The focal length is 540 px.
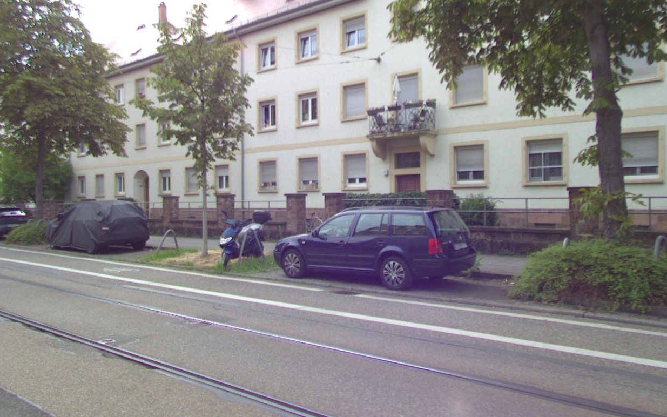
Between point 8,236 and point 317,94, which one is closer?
point 8,236

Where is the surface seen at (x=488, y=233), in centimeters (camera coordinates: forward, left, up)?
(1366, -385, -60)

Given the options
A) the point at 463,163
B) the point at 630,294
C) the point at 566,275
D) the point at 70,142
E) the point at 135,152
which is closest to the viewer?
the point at 630,294

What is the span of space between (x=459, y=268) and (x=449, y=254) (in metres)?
0.29

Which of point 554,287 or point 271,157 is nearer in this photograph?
point 554,287

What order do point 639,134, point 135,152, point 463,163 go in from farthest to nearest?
1. point 135,152
2. point 463,163
3. point 639,134

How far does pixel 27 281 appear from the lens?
10859 millimetres

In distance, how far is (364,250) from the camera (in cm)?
1016

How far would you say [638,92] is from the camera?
55.8 feet

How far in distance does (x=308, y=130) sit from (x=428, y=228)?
1516cm

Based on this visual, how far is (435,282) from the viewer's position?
10.5m

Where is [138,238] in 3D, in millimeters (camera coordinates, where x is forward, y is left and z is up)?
(17236, 6345, -937)

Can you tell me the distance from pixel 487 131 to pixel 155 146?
2143 centimetres

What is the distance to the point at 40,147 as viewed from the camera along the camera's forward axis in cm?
2145

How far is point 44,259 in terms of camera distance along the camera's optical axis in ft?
52.6

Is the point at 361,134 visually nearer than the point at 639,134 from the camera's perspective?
No

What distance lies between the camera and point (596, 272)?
26.9 ft

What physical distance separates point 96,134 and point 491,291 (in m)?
18.0

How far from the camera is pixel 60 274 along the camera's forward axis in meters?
12.0

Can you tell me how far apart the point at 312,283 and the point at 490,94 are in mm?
12090

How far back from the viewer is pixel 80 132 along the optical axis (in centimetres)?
2127

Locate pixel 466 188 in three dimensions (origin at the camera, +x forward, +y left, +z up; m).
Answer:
(20.45, -4.97, 0.75)

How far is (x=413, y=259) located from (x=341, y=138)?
594 inches
